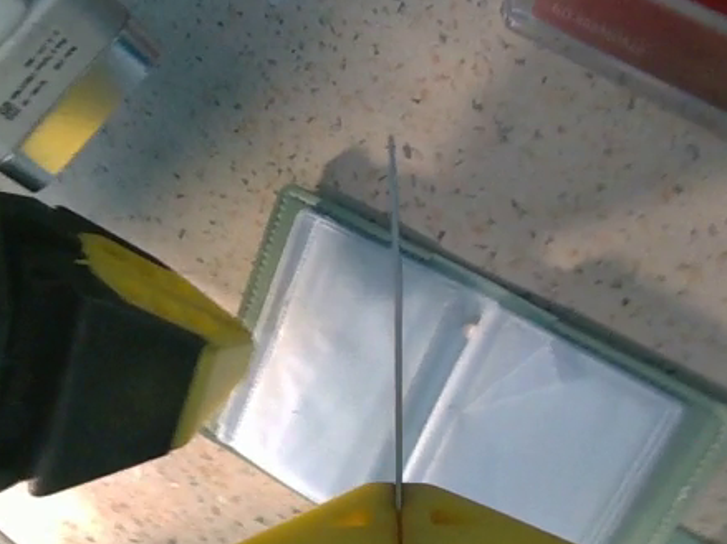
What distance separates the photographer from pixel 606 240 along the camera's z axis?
187 millimetres

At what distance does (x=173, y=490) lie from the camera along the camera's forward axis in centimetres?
27.1

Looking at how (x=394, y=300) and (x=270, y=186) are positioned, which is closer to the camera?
(x=394, y=300)

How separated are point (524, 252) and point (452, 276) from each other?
0.076 feet

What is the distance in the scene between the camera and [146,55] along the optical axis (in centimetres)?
13.9

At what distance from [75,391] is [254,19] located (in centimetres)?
13.9

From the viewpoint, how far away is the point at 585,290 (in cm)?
19.2

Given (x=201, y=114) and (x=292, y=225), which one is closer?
(x=292, y=225)

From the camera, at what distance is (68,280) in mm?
156

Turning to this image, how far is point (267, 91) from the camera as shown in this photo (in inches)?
9.00

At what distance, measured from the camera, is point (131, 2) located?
0.249 m

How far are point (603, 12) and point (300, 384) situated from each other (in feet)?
0.491

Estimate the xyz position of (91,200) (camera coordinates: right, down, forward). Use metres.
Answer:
(-0.111, -0.029, 0.269)

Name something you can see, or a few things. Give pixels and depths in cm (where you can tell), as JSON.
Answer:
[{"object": "thin blue card", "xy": [396, 321]}, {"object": "card holder", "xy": [555, 437], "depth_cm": 19.2}, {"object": "clear plastic tray", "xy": [688, 42]}]

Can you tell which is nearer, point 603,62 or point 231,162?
point 603,62

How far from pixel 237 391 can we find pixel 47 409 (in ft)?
0.276

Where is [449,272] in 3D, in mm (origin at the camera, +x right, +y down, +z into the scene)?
(27, 0, 203)

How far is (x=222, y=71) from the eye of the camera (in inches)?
9.27
